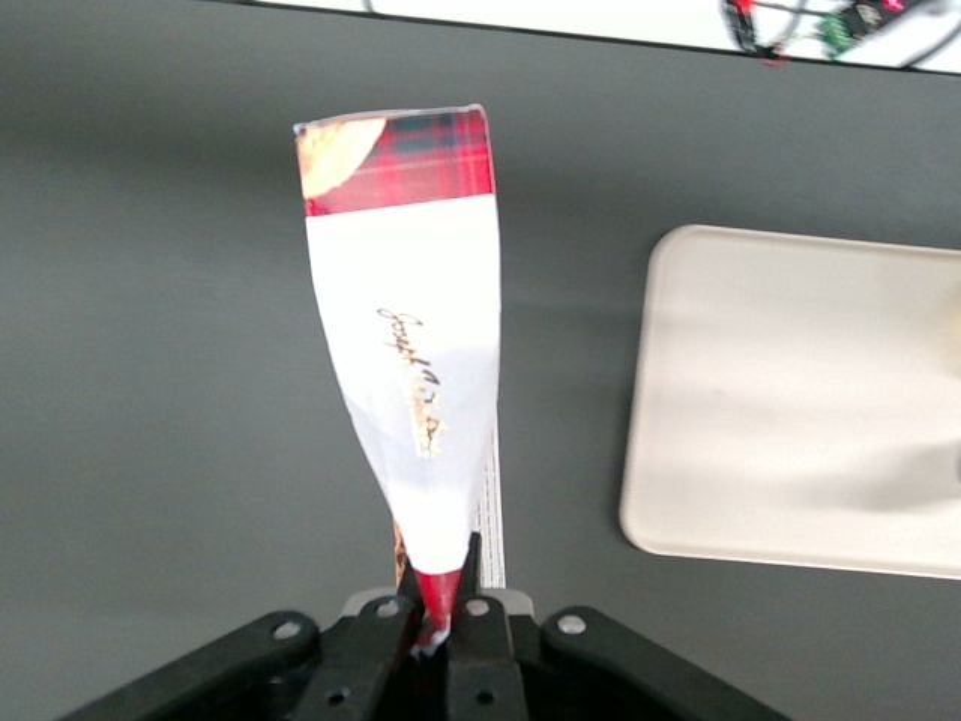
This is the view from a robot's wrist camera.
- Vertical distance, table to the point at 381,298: 0.359 m
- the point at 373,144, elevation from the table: 0.360 m
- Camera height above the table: 0.472 m
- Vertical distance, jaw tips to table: 0.314 m
